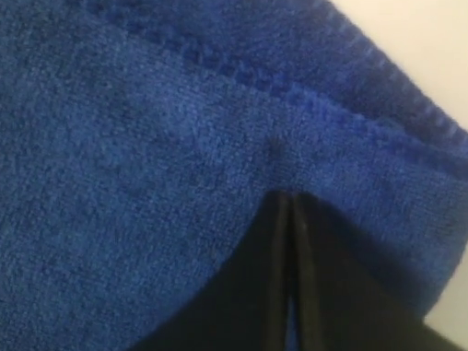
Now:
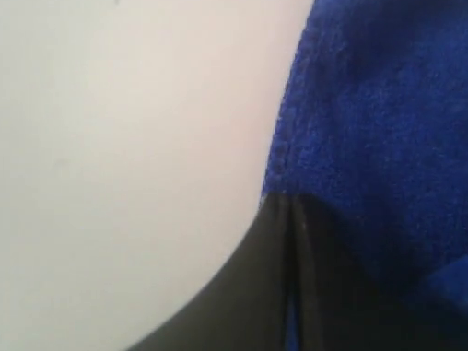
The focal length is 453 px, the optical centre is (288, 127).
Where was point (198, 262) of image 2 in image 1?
out of view
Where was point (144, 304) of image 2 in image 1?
out of view
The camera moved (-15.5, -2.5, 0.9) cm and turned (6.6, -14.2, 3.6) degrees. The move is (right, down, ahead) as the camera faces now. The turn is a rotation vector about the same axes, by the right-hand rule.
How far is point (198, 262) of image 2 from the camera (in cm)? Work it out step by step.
Same point in image 1: out of view, so can't triangulate
Estimated depth ~ 13.6 cm
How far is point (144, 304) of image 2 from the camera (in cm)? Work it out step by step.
Same point in image 1: out of view, so can't triangulate
Estimated depth ~ 13.5 cm
